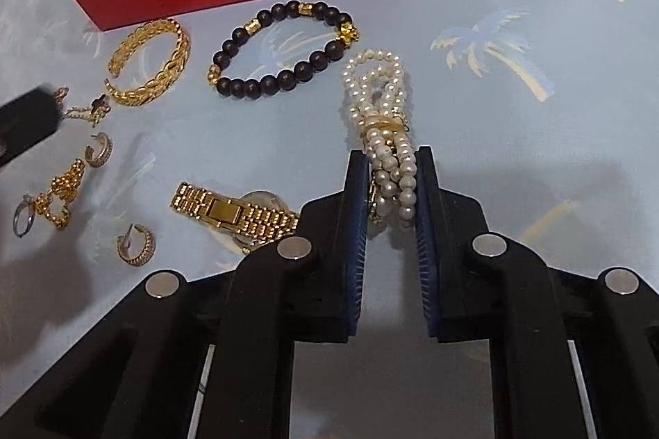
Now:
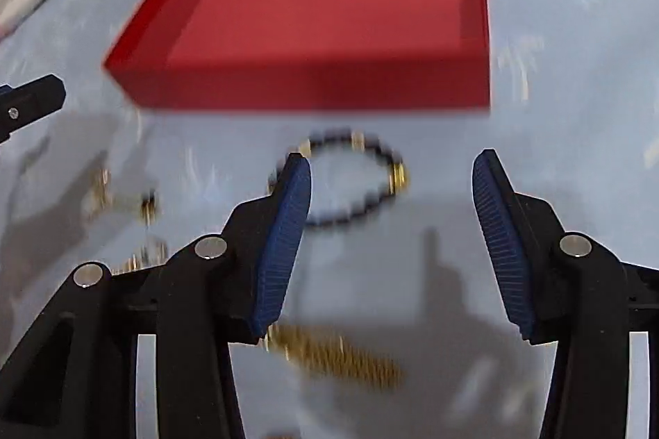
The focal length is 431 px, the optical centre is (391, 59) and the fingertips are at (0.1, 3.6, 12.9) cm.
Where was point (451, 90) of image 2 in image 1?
out of view
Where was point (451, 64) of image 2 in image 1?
out of view
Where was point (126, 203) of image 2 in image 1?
[79, 112]
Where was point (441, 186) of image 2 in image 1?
[391, 37]
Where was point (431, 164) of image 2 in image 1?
[381, 17]
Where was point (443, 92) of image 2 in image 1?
out of view
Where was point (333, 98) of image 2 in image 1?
out of view
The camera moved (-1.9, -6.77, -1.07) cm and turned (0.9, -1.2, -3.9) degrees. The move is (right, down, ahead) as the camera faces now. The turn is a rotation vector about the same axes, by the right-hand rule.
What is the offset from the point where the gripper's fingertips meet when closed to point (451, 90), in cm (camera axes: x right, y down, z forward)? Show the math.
Match in image 1: out of view, so can't triangulate
Depth ≈ 21.2 cm
Right of the camera = (x − centre x) × depth / focal length = (451 − 391) × 21.2 / 431 = 3.0 cm
Down from the camera = (y − centre y) × depth / focal length = (90 − 59) × 21.2 / 431 = 1.5 cm
Offset = (right, down, depth) − fingertips = (3.0, 1.5, 21.2) − (0.1, 3.6, 12.9) = (2.9, -2.1, 8.3) cm
Between the fingers? no
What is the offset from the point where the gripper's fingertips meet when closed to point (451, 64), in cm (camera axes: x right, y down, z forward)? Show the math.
Match in image 1: out of view, so can't triangulate
Depth ≈ 19.8 cm
Right of the camera = (x − centre x) × depth / focal length = (451 − 391) × 19.8 / 431 = 2.8 cm
Down from the camera = (y − centre y) × depth / focal length = (64 − 59) × 19.8 / 431 = 0.2 cm
Offset = (right, down, depth) − fingertips = (2.8, 0.2, 19.8) − (0.1, 3.6, 12.9) = (2.7, -3.4, 6.9) cm
Between the fingers? no
